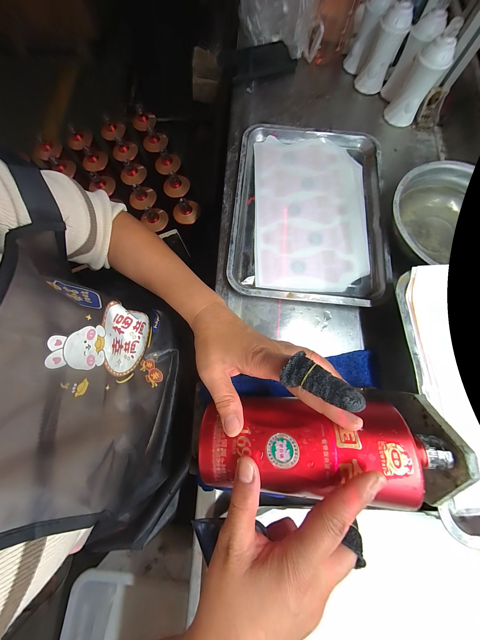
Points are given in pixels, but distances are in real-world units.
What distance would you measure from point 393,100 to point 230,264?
0.493 m

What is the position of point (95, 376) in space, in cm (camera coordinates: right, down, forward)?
(-13.6, 5.4, 19.2)

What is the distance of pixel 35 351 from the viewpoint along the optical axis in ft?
0.480

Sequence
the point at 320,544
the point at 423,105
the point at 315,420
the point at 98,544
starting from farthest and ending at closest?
1. the point at 423,105
2. the point at 98,544
3. the point at 315,420
4. the point at 320,544

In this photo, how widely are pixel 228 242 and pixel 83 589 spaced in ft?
3.271

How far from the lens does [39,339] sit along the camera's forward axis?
0.488 feet

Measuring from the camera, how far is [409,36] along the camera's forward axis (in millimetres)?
375

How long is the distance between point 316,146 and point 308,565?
1.861ft

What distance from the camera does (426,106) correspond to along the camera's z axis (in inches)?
16.17

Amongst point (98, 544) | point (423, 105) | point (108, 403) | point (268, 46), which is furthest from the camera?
point (268, 46)

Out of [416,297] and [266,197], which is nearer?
[416,297]

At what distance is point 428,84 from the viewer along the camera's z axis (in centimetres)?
36.2

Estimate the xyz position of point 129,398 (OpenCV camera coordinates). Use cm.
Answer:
(-12.5, 8.9, 22.9)

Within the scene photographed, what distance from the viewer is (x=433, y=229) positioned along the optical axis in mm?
349

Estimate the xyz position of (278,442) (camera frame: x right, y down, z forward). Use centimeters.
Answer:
(3.3, 10.2, 17.0)

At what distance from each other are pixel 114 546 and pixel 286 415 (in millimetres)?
309

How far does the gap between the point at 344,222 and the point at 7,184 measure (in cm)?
42.5

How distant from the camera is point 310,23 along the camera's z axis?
41.5cm

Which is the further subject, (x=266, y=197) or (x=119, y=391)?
(x=266, y=197)

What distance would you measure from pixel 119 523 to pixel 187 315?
31.2cm

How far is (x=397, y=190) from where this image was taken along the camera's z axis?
1.023 feet

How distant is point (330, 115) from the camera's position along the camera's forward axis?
1.394 ft

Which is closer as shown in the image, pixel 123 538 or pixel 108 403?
pixel 108 403
